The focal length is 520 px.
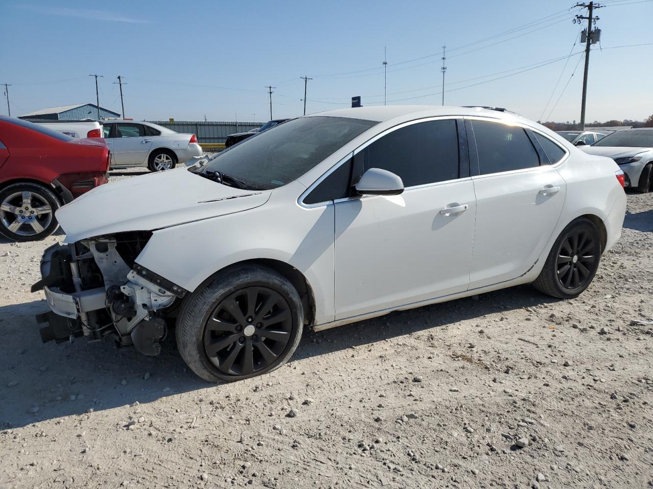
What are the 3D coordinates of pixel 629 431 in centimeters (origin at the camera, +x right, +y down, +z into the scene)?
(170, 105, 293)

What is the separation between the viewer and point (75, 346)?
12.6ft

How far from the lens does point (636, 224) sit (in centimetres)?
821

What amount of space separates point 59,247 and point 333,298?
1856mm

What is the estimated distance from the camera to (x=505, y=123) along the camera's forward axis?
433 cm

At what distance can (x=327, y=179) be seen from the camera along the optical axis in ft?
11.4

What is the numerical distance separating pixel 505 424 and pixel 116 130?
14.5 m

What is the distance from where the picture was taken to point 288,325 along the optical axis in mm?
3410

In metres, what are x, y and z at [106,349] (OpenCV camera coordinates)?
(-1.61, 0.77, 3.81)

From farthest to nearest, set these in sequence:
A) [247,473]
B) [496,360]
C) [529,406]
[496,360]
[529,406]
[247,473]

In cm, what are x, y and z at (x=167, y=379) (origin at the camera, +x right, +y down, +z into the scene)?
(-106, 90, 346)

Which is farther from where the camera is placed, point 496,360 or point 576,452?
point 496,360

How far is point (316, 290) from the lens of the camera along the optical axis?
3.45 m

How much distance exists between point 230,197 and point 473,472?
2.10 meters

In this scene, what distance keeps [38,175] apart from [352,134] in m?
4.73

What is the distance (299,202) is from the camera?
11.0 ft

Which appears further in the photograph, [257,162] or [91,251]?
[257,162]

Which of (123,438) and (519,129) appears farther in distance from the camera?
(519,129)

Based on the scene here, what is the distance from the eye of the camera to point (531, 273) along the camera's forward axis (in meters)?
4.50

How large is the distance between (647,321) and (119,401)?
13.8ft

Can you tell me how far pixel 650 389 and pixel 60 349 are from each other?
405cm

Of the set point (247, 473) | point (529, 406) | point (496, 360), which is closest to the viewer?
point (247, 473)

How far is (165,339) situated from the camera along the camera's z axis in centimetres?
361
